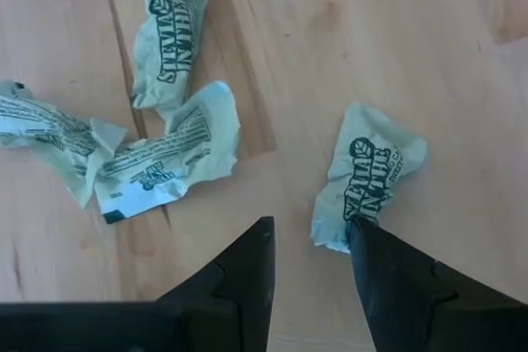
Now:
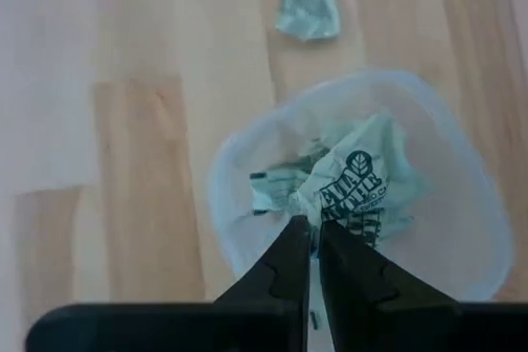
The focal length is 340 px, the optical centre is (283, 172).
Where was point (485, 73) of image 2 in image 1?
out of view
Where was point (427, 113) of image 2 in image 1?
out of view
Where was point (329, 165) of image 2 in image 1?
moved
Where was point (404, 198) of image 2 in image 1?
moved
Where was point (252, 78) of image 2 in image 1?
out of view
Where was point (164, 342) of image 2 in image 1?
on the gripper
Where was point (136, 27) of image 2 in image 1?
[525, 242]
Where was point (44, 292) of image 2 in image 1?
out of view
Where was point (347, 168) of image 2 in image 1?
moved
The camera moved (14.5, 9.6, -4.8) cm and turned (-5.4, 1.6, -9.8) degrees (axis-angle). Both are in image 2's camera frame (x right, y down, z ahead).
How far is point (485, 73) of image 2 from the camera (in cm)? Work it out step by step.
Same point in image 1: out of view, so can't triangulate
Depth ≈ 16.4 cm
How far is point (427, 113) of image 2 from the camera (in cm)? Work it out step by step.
Same point in image 1: out of view, so can't triangulate
Depth ≈ 16.3 cm
